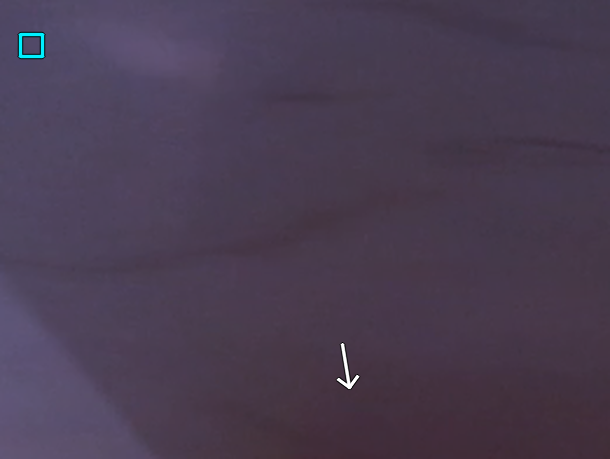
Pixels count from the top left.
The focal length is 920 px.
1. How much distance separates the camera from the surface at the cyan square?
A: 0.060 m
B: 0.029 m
A
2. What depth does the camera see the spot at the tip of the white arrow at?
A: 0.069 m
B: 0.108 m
A
